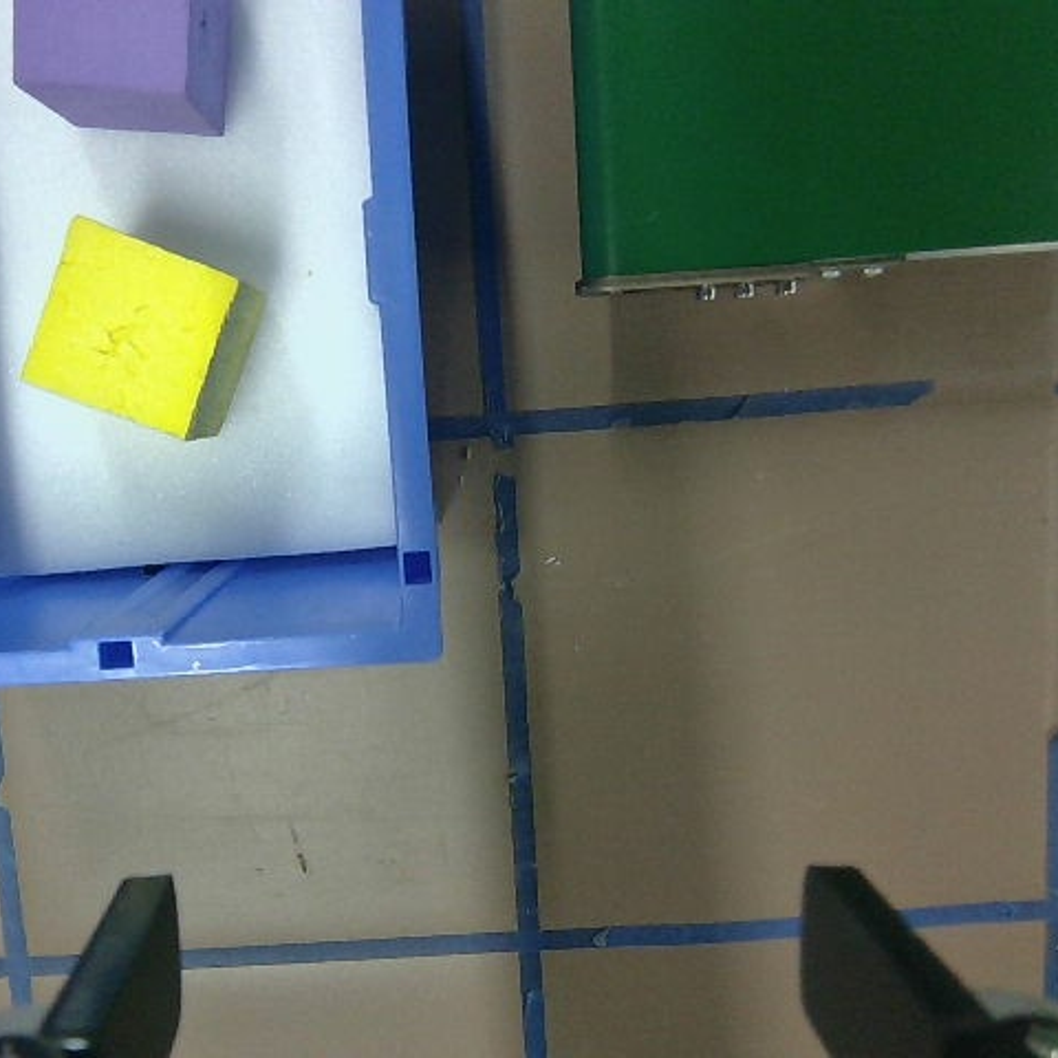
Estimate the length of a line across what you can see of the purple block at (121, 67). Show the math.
True size ≈ 7.2 cm
Opposite edges: (16, 67), (225, 67)
Apparent size = 225 - 16 = 209 px
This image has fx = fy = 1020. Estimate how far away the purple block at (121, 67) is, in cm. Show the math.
Depth = focal length * true size / apparent size = 1020 * 7.2 / 209 = 35.1 cm
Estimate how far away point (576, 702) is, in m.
0.450
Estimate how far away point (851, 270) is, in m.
0.355
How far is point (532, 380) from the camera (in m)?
0.431
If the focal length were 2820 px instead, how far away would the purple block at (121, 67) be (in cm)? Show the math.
Depth = focal length * true size / apparent size = 2820 * 7.2 / 209 = 97.1 cm
